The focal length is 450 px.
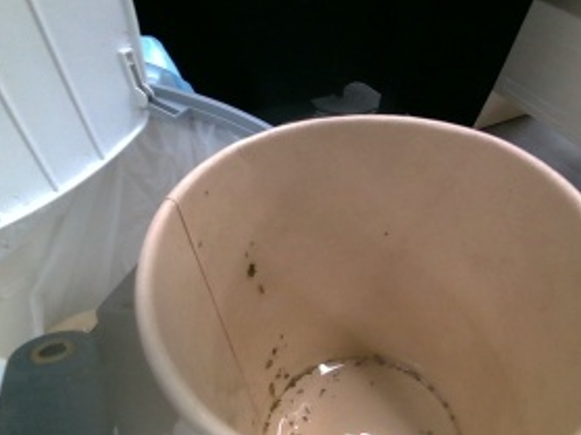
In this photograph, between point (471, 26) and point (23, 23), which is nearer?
point (23, 23)

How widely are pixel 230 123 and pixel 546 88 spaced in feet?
5.022

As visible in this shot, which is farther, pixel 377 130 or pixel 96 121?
pixel 96 121

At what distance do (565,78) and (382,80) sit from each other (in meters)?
0.630

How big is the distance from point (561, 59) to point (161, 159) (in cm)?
150.4

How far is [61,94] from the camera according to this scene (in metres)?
0.249

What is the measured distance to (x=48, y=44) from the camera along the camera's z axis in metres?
0.237

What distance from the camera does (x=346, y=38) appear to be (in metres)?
1.534

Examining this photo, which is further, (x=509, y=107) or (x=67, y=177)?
(x=509, y=107)

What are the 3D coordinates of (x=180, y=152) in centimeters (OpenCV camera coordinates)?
(-7.4, -4.4, 31.3)

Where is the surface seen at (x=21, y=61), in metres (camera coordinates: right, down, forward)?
(-0.131, -0.076, 0.229)

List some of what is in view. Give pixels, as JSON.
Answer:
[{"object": "cup", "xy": [396, 290]}]

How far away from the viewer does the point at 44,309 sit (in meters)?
0.315

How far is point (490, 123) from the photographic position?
6.102 feet

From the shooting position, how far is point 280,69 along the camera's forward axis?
4.981 feet

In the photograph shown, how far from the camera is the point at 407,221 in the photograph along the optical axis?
11.6cm

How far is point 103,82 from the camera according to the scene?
0.267 meters

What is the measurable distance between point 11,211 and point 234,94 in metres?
1.330
